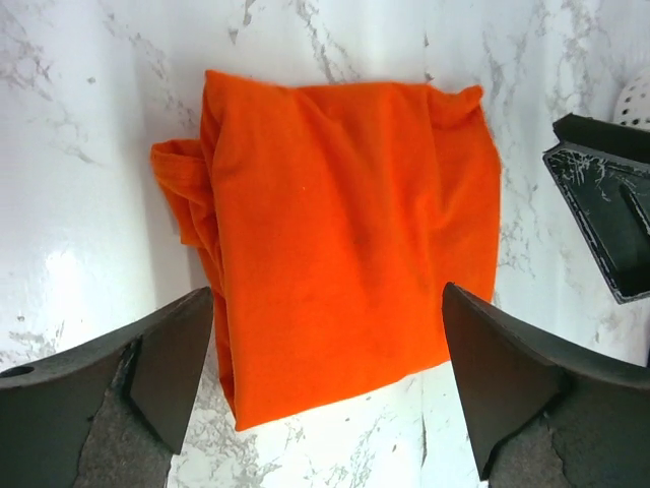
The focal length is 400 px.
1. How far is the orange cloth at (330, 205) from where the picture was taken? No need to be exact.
about 23 cm
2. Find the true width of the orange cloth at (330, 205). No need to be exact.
about 21 cm
